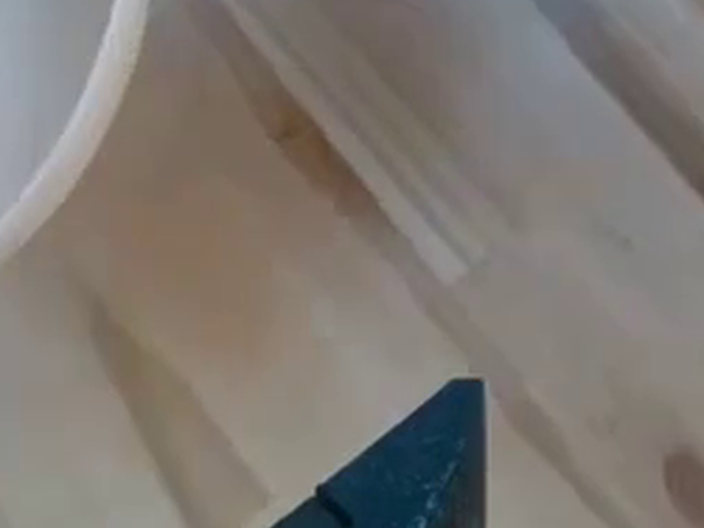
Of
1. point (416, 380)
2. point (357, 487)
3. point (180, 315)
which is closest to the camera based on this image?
point (357, 487)

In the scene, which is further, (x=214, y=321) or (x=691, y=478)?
(x=214, y=321)

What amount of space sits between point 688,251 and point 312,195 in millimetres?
136

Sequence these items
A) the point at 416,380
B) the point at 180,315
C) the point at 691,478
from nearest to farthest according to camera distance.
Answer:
1. the point at 691,478
2. the point at 416,380
3. the point at 180,315

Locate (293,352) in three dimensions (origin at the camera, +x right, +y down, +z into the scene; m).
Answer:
(-0.019, 0.031, 0.334)

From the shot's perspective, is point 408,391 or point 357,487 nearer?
point 357,487

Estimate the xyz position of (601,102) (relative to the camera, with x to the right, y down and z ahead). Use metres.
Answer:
(0.088, -0.057, 0.312)

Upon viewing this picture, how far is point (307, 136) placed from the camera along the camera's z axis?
1.123ft

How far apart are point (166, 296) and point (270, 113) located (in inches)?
3.01

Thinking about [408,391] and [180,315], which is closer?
[408,391]

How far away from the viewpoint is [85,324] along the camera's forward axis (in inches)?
14.09

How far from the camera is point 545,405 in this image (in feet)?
1.002

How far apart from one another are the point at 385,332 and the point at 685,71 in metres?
0.140

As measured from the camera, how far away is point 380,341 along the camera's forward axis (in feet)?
1.066

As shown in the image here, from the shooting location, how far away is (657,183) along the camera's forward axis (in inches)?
11.94

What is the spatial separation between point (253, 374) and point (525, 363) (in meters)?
0.097

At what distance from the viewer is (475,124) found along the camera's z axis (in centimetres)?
32.5

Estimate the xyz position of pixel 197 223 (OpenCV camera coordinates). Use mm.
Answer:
(-54, -15, 350)

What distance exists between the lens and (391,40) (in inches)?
13.29

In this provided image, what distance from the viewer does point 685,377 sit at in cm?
29.3

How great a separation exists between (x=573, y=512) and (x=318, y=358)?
104 millimetres

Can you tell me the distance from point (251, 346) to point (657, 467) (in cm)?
14.9

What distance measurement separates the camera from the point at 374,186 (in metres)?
0.333
